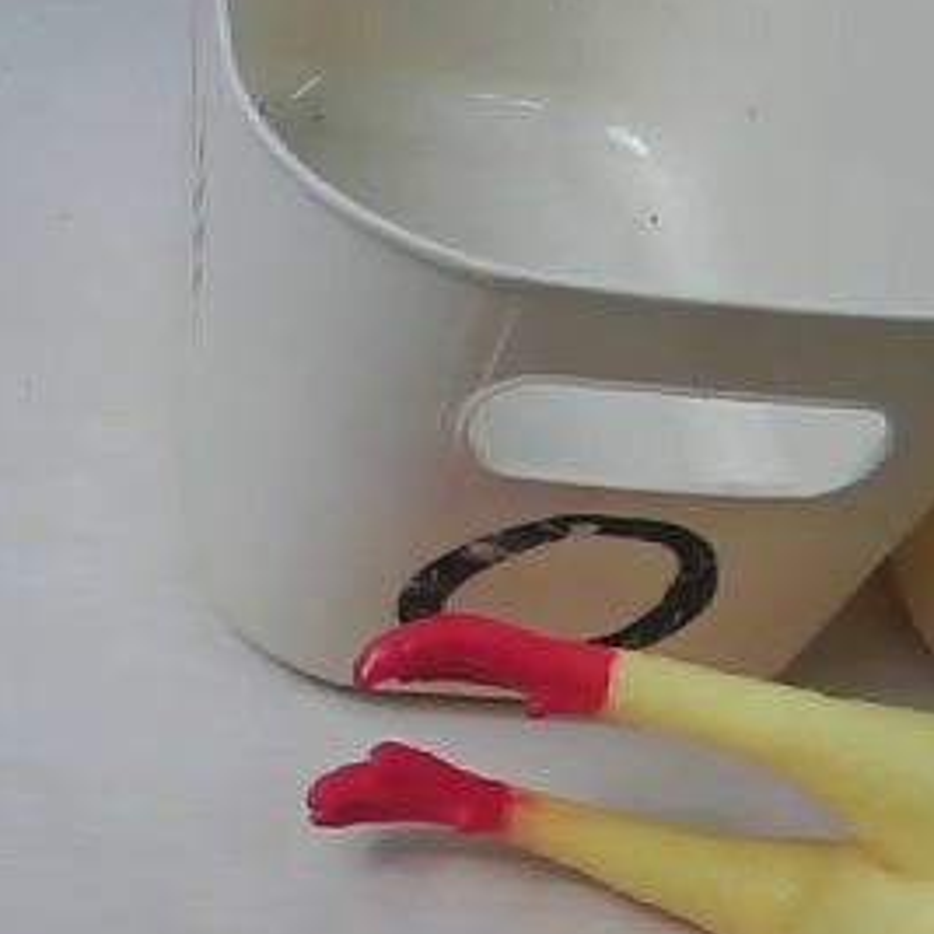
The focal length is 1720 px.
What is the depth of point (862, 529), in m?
0.35
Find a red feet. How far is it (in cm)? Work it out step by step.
Position in the image: (561, 676)
Endpoints: (373, 644), (611, 683)
Size in pixels = √((611 − 373)² + (683 − 644)²) = 241 px
Physical size ≈ 4.5 cm
Distance = focal length × physical size / size in pixels = 1720 × 4.5 / 241 = 32.1 cm
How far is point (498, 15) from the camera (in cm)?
50.8
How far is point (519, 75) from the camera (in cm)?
52.2
